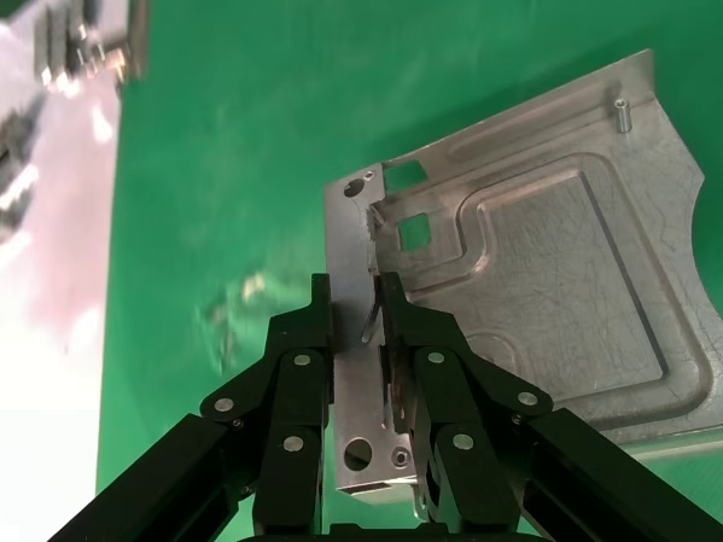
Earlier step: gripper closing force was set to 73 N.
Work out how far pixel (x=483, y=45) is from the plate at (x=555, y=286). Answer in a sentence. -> The 3D distance between pixel (x=483, y=45) and the plate at (x=555, y=286) comes to 113 millimetres.
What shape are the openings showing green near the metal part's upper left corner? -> They are roughly square with rounded corners.
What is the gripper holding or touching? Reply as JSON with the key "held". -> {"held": "silver sheet-metal part"}
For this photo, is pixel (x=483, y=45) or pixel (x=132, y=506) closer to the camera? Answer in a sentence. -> Between pixel (x=132, y=506) and pixel (x=483, y=45), the nearer to the camera turns out to be pixel (x=132, y=506).
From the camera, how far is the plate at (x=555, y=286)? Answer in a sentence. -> Looking through the camera, the plate at (x=555, y=286) is about 176 millimetres away.
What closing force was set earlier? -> 73 N
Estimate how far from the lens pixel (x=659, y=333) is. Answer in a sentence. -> The camera is separated from pixel (x=659, y=333) by 158 millimetres.
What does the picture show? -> A black two-fingered gripper is closed around the edge of a silver sheet-metal part on a green surface, with blurry metal items at the upper left.
